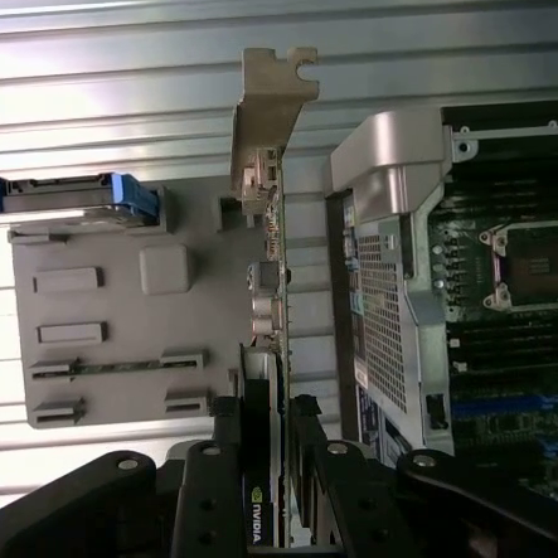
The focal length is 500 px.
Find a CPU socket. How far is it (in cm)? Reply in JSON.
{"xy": [539, 256], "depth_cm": 42.2}
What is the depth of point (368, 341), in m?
0.375
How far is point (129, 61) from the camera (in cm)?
43.4
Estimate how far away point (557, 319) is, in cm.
42.3
